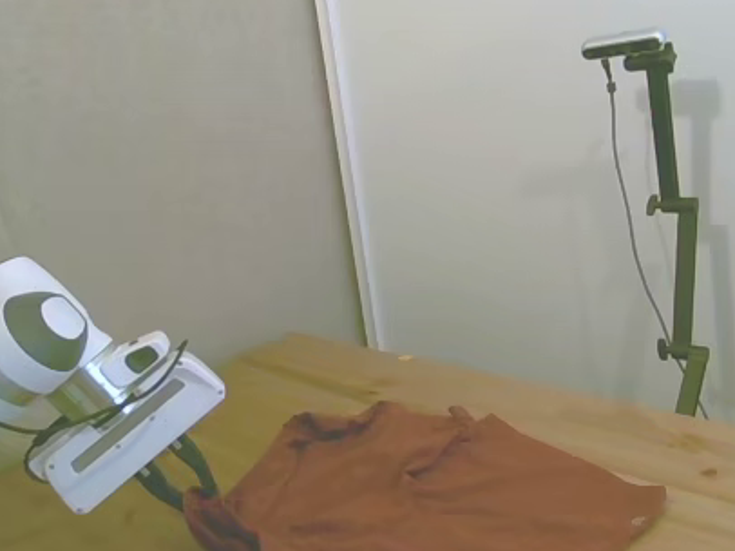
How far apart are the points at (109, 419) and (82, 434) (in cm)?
3.5
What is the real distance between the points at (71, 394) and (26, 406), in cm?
6.7
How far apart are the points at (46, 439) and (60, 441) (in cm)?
1.9
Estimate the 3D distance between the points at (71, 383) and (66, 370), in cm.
7.3
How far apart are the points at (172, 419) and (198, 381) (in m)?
0.048
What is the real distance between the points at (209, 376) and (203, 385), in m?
0.012
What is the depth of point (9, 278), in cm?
70.3
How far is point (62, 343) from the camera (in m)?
0.654
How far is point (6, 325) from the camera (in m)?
0.627
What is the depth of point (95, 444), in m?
0.761
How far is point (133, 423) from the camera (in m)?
0.770
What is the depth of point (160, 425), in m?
0.775
